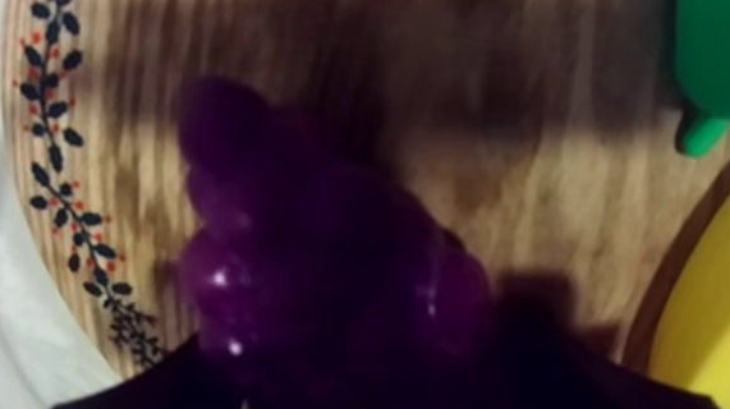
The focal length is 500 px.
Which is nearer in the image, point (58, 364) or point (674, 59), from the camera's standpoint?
point (674, 59)

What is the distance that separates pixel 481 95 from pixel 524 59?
0.015 m

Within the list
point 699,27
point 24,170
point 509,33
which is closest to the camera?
point 699,27

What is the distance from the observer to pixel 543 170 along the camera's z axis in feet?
0.419

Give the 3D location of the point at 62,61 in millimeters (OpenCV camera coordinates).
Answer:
(-93, -44, 127)

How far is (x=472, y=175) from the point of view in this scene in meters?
0.131

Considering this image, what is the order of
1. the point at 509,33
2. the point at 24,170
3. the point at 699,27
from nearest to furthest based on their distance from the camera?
the point at 699,27, the point at 509,33, the point at 24,170

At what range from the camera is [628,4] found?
0.351 ft

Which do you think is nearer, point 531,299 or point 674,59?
point 674,59

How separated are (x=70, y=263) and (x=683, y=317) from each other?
0.199 meters

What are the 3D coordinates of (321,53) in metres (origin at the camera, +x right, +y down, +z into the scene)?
(-0.011, -0.039, 0.123)

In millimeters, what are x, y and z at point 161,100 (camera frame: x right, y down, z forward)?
(-58, -30, 130)

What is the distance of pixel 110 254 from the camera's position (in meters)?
0.150

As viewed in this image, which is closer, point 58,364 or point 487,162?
point 487,162

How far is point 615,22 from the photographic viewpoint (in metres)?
0.109

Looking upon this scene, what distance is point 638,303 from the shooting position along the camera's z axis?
0.139 metres

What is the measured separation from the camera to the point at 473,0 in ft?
0.372

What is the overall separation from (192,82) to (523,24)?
0.089 metres

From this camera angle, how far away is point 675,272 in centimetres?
13.3

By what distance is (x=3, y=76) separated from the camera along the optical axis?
0.129 meters

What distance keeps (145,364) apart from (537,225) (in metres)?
0.145
